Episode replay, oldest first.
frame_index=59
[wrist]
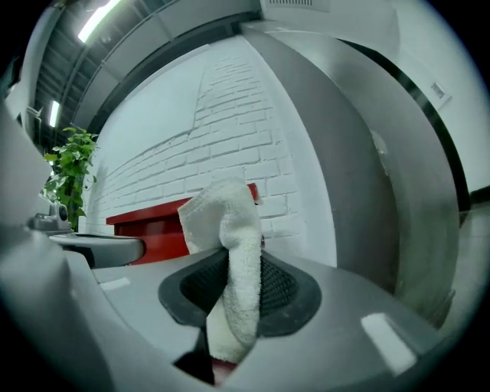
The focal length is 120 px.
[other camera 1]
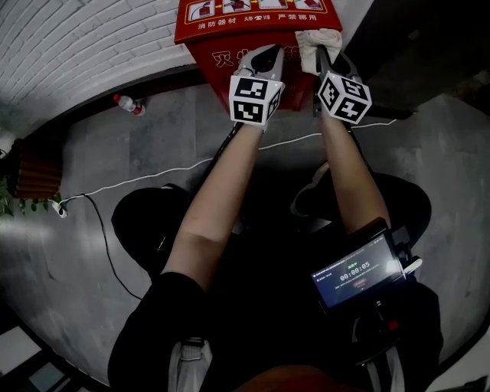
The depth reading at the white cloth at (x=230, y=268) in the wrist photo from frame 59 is 8.1 centimeters.
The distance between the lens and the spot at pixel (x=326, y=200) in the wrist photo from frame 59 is 30.0 centimeters.
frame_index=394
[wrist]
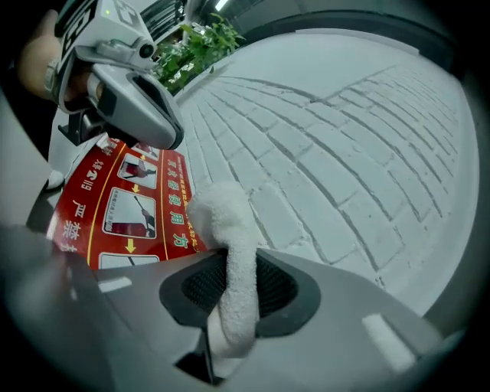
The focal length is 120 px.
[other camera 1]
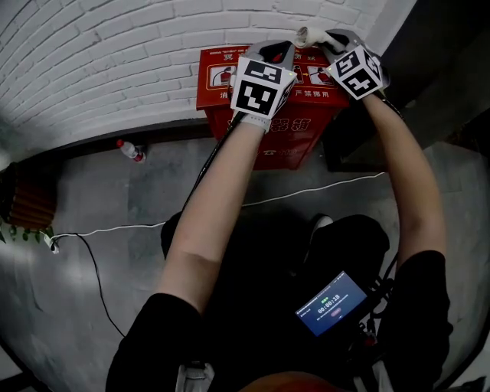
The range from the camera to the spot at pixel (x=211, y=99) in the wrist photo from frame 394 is 56.1 centimeters.
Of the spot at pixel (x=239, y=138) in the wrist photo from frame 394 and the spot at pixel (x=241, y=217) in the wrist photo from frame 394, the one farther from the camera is the spot at pixel (x=239, y=138) in the wrist photo from frame 394.
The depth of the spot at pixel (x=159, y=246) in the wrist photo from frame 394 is 10.8 centimeters.
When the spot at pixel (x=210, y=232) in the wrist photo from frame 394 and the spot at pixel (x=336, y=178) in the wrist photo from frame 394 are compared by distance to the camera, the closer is the spot at pixel (x=210, y=232) in the wrist photo from frame 394.
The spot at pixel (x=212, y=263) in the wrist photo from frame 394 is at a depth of 7.1 centimeters.
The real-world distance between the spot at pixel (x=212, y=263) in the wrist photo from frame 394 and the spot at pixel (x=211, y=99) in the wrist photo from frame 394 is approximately 78.1 centimeters.
